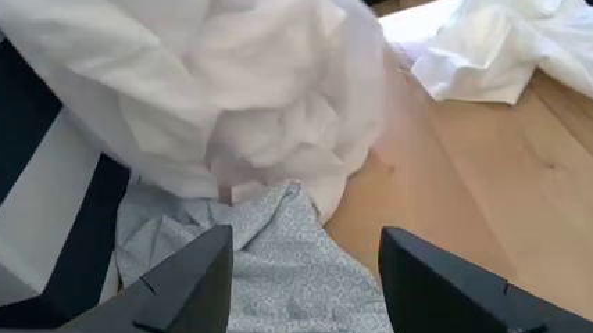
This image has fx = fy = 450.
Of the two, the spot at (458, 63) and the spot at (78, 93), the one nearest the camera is the spot at (78, 93).
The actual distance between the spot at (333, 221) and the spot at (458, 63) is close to 19.7 cm.
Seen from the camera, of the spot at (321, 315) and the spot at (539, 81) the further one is the spot at (539, 81).
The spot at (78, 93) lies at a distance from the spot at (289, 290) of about 20.1 cm.
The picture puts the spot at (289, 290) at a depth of 33.2 cm.
